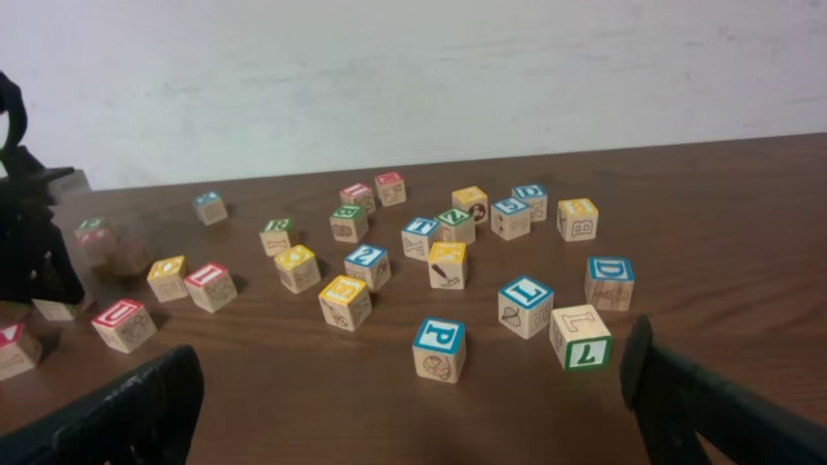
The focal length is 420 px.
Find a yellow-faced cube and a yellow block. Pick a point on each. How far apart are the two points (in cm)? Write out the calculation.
Yellow-faced cube: pixel (343, 297), depth ≈ 33.5 cm
Yellow block: pixel (297, 253), depth ≈ 39.6 cm
Difference in the image plane ≈ 6.1 cm
Depth difference = 39.6 − 33.5 = 6.1 cm
Straight-line distance = √(difference in the image plane² + depth difference²) = √(6.1² + 6.1²) = 8.6 cm
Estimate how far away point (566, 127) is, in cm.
58.3
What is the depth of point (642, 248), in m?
0.394
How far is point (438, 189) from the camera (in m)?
0.550
